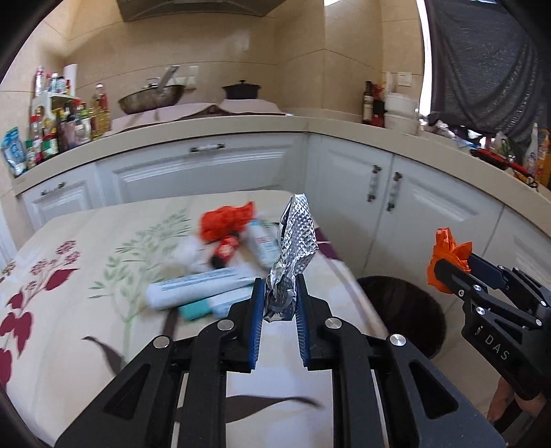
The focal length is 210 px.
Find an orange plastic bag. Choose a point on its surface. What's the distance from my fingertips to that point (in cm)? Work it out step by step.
Where the fingertips would meet: at (278, 286), depth ≈ 13.1 cm
Orange plastic bag: at (219, 223), depth ≈ 29.6 cm
Ahead = object depth - fingertip depth = 29.6 - 13.1 = 16.5 cm
Right of the fingertips ≈ -8.5 cm
Down from the fingertips ≈ -4.7 cm
Distance = √(ahead² + right² + down²) = √(16.5² + (-8.5)² + (-4.7)²) = 19.1 cm
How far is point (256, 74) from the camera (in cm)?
104.1
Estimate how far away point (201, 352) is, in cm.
5.9
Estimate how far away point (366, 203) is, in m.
0.652
